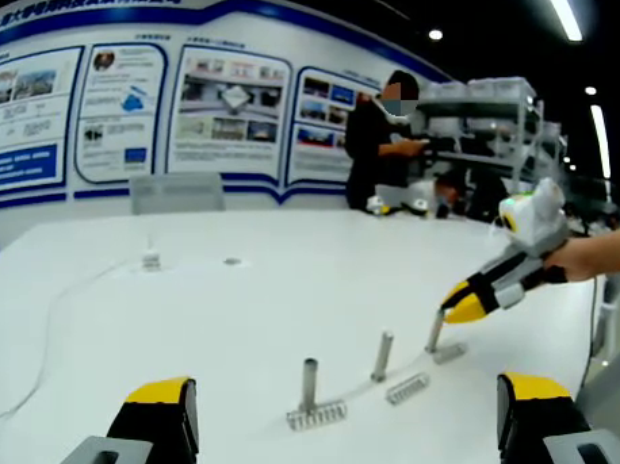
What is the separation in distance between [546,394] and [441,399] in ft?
0.694

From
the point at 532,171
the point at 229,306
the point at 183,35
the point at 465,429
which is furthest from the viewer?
the point at 532,171

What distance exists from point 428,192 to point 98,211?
243.0 cm

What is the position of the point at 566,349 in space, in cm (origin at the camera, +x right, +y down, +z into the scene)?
(39.4, 18.1, 28.3)

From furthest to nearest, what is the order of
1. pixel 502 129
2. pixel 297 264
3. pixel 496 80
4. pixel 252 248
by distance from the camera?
1. pixel 502 129
2. pixel 496 80
3. pixel 252 248
4. pixel 297 264

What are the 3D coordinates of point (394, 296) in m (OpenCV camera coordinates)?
(0.147, 0.113, 0.476)

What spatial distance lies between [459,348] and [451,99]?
2.721m

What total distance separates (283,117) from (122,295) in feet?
7.156

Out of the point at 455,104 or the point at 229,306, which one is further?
the point at 455,104

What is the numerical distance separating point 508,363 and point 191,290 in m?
0.485

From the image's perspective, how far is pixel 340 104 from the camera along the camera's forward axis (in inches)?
98.34

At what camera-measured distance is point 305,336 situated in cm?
34.7

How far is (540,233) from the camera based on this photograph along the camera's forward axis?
23.2 centimetres

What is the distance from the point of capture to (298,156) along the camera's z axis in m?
2.452

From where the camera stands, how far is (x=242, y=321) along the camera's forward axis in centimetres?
36.8

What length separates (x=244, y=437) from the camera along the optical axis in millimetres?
186

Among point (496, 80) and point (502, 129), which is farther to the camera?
point (502, 129)

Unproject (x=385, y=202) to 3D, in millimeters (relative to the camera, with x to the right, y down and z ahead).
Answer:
(432, -175, 1617)

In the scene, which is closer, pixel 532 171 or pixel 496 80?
pixel 496 80

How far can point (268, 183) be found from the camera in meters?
2.384

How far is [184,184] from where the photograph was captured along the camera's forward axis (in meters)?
1.099

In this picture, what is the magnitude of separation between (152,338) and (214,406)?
138 millimetres

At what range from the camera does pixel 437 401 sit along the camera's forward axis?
0.231m
